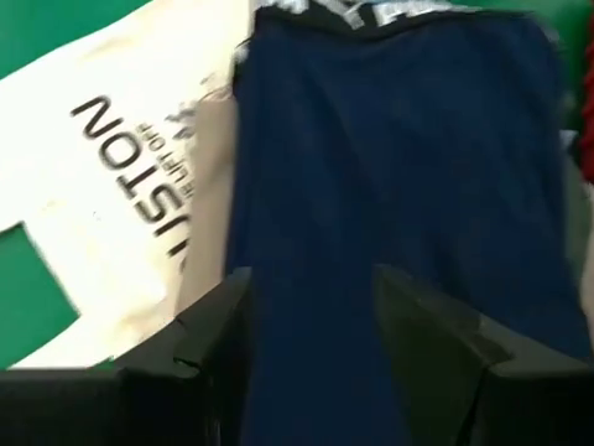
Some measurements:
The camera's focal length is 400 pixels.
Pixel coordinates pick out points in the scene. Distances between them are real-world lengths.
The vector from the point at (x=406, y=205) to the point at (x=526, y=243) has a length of 6.3 cm.
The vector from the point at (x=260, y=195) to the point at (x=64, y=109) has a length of 20.1 cm.
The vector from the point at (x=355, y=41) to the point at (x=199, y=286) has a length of 17.2 cm.
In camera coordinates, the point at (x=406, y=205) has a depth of 22.1 cm.
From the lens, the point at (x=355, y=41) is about 23.9 cm away.
